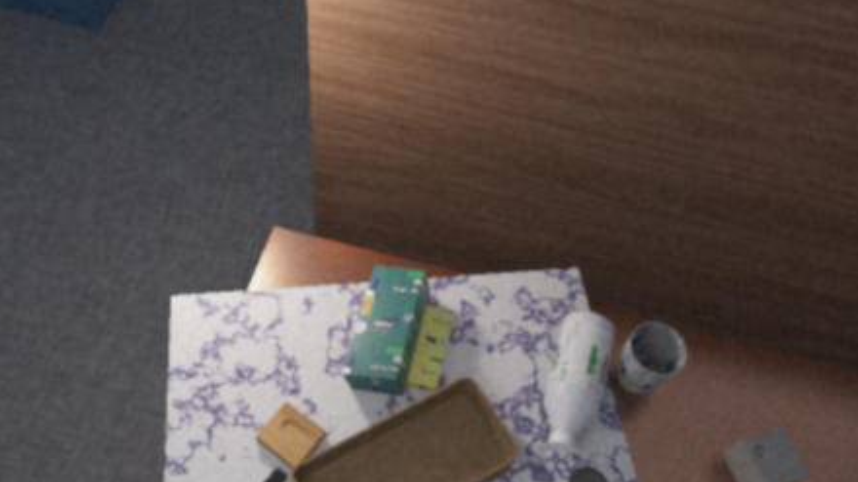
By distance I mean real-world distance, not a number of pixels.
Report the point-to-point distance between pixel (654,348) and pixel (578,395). approx. 150mm
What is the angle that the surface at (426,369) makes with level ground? approx. 0 degrees
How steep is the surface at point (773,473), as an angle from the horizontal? approx. 1 degree
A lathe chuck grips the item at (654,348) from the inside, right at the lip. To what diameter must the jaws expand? approx. 70mm
